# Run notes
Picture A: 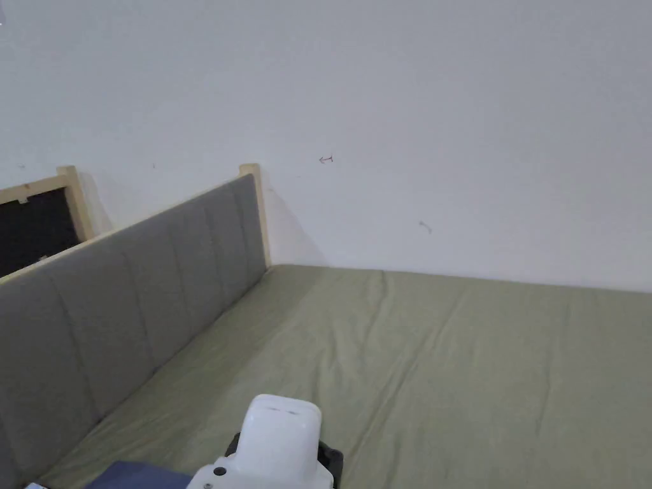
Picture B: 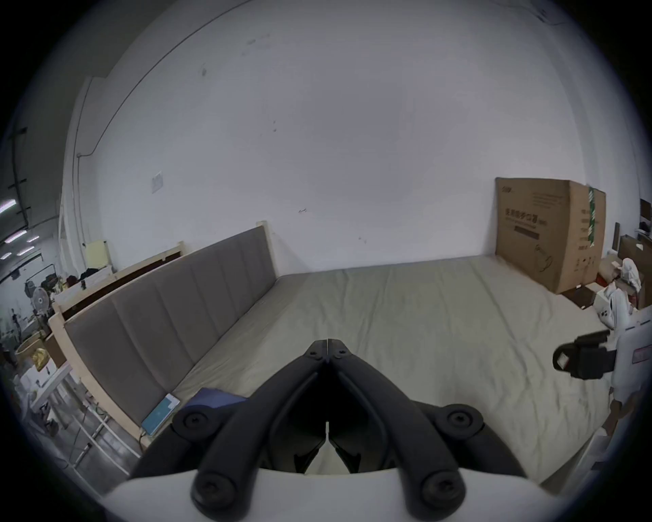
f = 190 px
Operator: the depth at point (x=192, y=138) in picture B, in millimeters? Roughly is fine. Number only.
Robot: 1079
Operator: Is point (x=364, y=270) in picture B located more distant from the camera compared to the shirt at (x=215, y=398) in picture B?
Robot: yes
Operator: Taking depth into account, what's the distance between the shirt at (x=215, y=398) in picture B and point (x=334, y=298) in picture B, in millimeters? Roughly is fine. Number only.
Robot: 627
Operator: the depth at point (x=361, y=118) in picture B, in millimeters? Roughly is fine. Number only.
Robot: 895
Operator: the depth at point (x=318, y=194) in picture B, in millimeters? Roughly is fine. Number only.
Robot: 1094
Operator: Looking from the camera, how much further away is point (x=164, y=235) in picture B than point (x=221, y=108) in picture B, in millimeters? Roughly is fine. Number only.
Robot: 458
